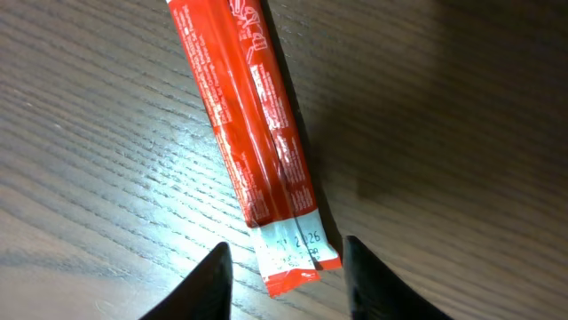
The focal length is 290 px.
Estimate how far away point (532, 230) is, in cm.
11.2
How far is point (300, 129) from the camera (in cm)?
10.9
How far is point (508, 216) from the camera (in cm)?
11.1
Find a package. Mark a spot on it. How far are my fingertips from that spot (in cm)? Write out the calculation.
Where the fingertips would meet: at (280, 264), depth ≈ 9.5 cm
Package: at (225, 41), depth ≈ 9.3 cm
Forward = object depth − fingertip depth = 9.3 − 9.5 = -0.2 cm
Right of the fingertips ≈ -1.8 cm
Down from the fingertips ≈ -7.3 cm
Straight-line distance = √(forward² + right² + down²) = √((-0.2)² + (-1.8)² + (-7.3)²) = 7.5 cm
